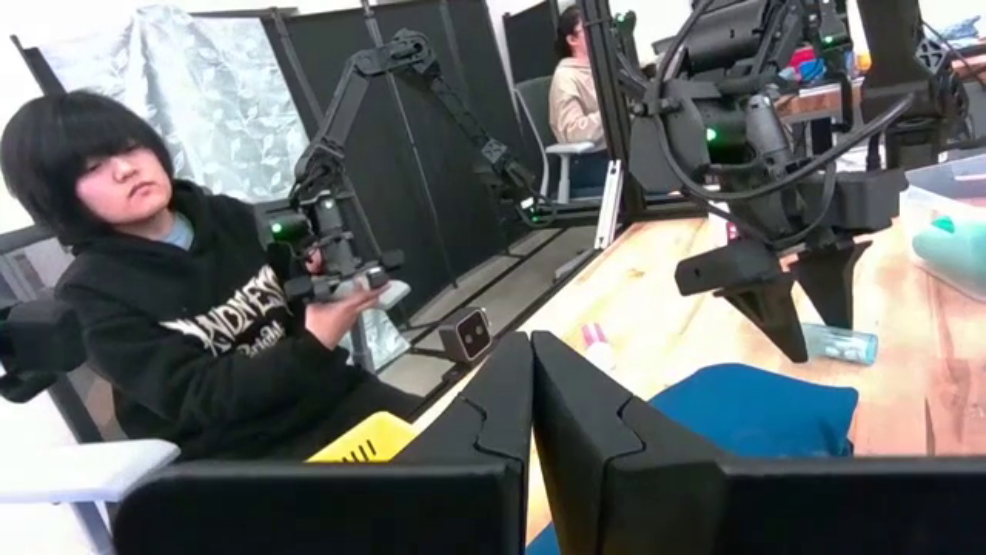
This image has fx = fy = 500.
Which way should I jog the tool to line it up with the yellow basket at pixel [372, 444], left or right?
Easy: left.

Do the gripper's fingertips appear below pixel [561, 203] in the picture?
Yes.

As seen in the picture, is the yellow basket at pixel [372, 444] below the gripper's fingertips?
Yes.

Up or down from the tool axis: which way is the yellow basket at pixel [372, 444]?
Move the gripper down.

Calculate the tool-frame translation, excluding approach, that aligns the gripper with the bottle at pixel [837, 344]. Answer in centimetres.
You'd move 25.9 cm right and 13.0 cm down.

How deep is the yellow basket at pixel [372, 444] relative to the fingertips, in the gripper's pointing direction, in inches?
About 8.2 in along the axis.

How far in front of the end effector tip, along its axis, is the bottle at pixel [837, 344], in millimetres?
Approx. 246 mm.

